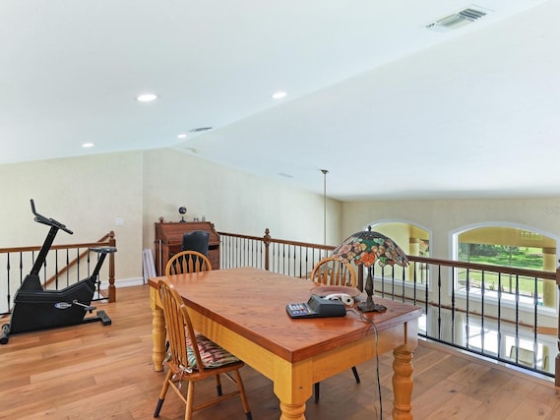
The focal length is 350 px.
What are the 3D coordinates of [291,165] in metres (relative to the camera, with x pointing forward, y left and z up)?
(6.48, -0.21, 0.82)

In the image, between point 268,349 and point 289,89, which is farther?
point 289,89

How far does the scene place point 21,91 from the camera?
1.86 meters

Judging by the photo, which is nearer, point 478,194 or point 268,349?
point 268,349

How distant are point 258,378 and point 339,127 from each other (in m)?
2.98

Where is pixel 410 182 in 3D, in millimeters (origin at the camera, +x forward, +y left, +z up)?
(6318, -2331, 492)

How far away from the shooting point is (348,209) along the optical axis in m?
9.60

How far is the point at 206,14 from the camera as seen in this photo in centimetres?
139

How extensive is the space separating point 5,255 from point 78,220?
1049 mm

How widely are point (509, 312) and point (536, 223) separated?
70.5 inches

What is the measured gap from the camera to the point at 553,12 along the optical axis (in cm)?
212

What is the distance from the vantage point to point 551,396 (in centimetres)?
249

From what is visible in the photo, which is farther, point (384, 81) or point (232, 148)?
point (232, 148)

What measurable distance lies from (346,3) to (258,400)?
95.6 inches

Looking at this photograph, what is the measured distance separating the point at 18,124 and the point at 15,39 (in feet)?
5.24

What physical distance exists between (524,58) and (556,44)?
0.22 metres

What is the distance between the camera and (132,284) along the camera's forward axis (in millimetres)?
5854

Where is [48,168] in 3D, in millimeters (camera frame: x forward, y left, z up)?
(5211, 3524, 630)

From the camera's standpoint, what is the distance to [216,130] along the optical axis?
5.06 m

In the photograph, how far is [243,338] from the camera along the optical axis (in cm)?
171

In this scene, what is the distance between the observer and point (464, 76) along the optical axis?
294 centimetres

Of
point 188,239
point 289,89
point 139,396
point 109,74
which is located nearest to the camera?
point 109,74

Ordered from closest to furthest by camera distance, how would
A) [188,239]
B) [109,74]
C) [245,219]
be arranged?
[109,74] → [188,239] → [245,219]
